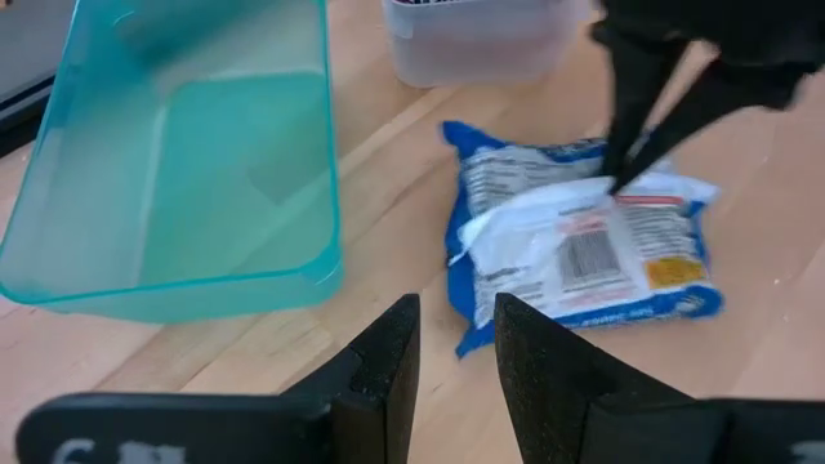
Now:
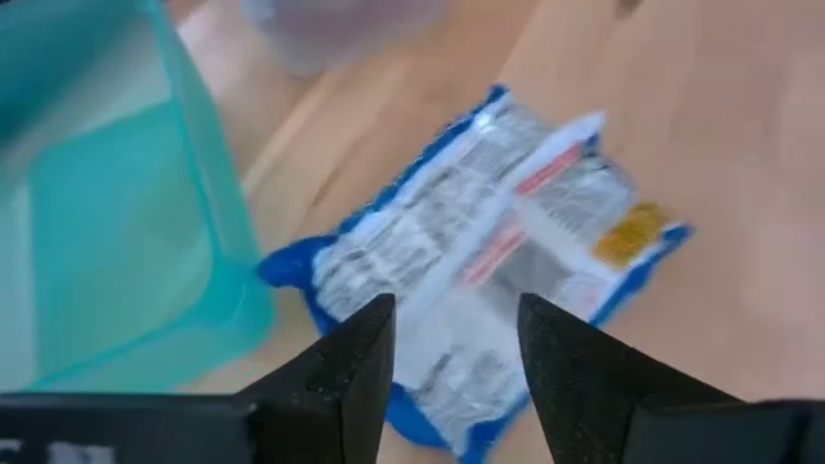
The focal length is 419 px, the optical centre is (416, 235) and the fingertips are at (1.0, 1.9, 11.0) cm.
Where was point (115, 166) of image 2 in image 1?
[239, 116]
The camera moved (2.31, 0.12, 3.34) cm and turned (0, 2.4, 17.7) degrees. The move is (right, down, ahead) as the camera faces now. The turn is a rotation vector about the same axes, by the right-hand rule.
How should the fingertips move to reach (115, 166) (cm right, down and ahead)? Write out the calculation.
Match in image 1: (239, 116)
Lens distortion: small
With the camera's turn undone = (239, 116) rotated by (0, -2.4, -17.7) degrees = (190, 177)
Disparity in x = 190 - 115 = 75 px
Pixels from centre = 190 - 416 = -226 px
Depth = (focal length * move right - pixels from centre * move ahead) / disparity = (419 * 2.31 - (-226) * 3.34) / 75 = (967.89 - (-754.84)) / 75 = 1722.73 / 75 = 23.0 cm
Right of the camera ≈ -16.8 cm
Down from the camera ≈ -3.8 cm
Offset = (right, down, depth) - fingertips = (-16.8, -3.8, 23.0) - (1.0, 1.9, 11.0) = (-17.8, -5.7, 12.0) cm
Is that point where the fingertips would close? no
